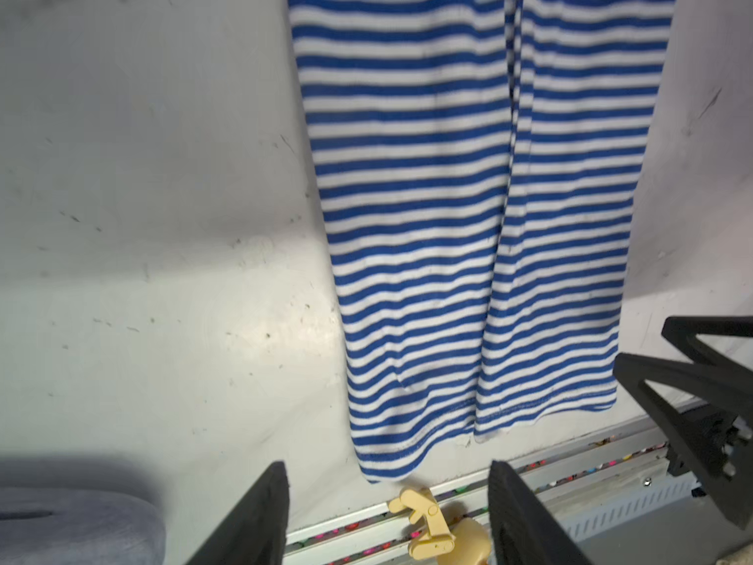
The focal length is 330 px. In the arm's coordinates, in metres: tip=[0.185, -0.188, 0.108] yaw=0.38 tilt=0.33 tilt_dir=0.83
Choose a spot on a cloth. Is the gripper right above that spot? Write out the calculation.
Cloth: pixel (478, 108)
Spot straight below the gripper: (336, 333)
Offset right in the picture: about 0.070 m
Offset up in the picture: about 0.106 m
Picture right, in the arm's axes = (cos(yaw), sin(yaw)) = (cos(0.38), sin(0.38)) = (0.929, 0.371)
Picture up, in the arm's axes = (-sin(yaw), cos(yaw)) = (-0.371, 0.929)
Move = offset right * picture right + offset up * picture up = 0.070 * (0.929, 0.371) + 0.106 * (-0.371, 0.929) = (0.026, 0.124) m
New position = tip + move = (0.185, -0.188) + (0.026, 0.124) = (0.211, -0.064) m
Distance to move = sqrt(0.026^2 + 0.124^2) = 0.127 m
Lined up (within 0.02 m)? 0.127 >= 0.02, so no
